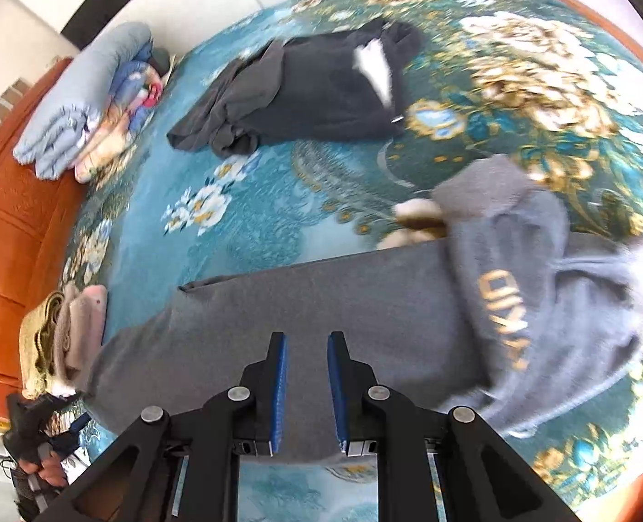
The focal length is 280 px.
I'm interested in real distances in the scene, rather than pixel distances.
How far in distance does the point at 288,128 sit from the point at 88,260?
2.323ft

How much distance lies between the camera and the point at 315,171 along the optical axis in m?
0.352

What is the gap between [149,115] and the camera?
2.734ft

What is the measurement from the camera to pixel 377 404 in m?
0.072

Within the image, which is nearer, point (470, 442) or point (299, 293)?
point (470, 442)

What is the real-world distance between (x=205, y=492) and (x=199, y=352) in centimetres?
25.8

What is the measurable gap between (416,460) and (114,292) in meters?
0.619

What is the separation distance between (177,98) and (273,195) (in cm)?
77.4

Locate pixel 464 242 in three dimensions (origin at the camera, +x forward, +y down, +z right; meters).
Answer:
(0.207, -0.015, 0.116)

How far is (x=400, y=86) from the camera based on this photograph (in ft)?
1.108

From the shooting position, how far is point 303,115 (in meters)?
0.332

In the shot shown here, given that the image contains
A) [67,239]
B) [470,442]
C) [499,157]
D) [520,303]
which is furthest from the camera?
[67,239]

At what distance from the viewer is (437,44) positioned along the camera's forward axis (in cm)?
36.3

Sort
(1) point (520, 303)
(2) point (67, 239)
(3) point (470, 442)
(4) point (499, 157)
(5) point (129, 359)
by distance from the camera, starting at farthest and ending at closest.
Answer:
(2) point (67, 239) > (5) point (129, 359) > (4) point (499, 157) > (1) point (520, 303) > (3) point (470, 442)

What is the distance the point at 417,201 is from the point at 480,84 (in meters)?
0.232

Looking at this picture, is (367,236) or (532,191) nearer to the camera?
(532,191)

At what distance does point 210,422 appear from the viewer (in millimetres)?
62

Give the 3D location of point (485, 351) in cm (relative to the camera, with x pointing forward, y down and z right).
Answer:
(17.4, 6.5, 12.2)

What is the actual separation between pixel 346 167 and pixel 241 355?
24.5cm

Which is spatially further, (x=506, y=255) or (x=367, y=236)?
(x=367, y=236)

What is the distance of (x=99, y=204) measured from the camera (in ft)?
2.411

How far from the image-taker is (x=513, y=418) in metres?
0.149

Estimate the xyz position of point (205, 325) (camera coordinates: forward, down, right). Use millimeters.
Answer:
(281, 69, -125)
